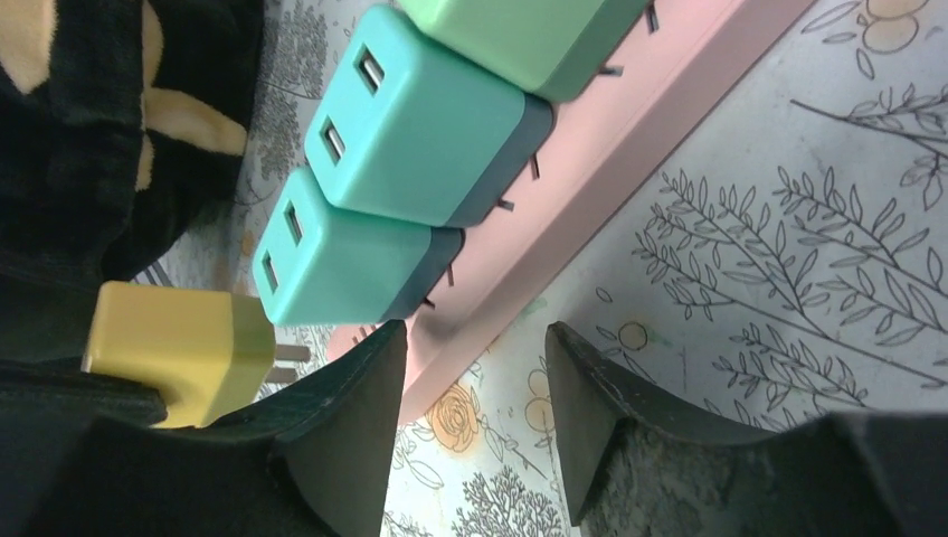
> To tow the pink power strip closer to the centre of the photo, which side of it should the rope be tied to, left or right?
Left
> If the yellow plug seen at (182, 340) were stacked directly on top of the pink power strip, which way would the yellow plug seen at (182, 340) have to shift sideways in the image: right or left?
Right
> Counting pixel rows from the top of the image, which of the yellow plug seen at (182, 340) or the teal plug seen at (426, 134) has the higher row index?
The yellow plug
> Suppose the camera faces due south. Is the teal plug seen at (426, 134) on the west or east side of the yellow plug seen at (182, 340)?
West
> Using the usual image convention with the origin at the top-left corner, which has a greater row index: the yellow plug seen at (182, 340) or the pink power strip?
The yellow plug
